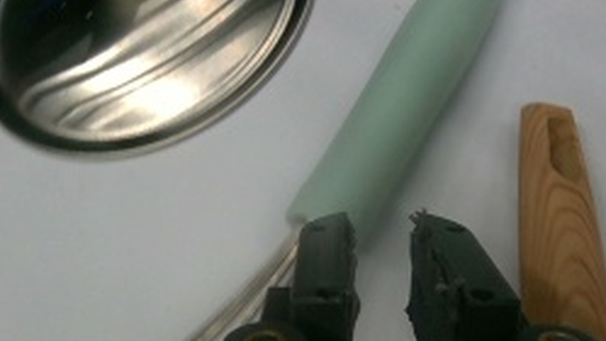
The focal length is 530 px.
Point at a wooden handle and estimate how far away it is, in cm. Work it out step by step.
Pixel: (558, 210)
Endpoints: (518, 237), (598, 227)
Apparent size = sqrt((598 - 518)^2 + (237 - 227)^2) = 81 px
Physical size: about 2.0 cm
Depth = focal length * physical size / apparent size = 530 * 2.0 / 81 = 13.1 cm
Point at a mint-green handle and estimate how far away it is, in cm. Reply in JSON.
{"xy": [410, 91], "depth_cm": 16.0}
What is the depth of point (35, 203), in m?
0.190
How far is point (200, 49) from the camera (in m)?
0.195
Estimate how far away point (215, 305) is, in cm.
16.4
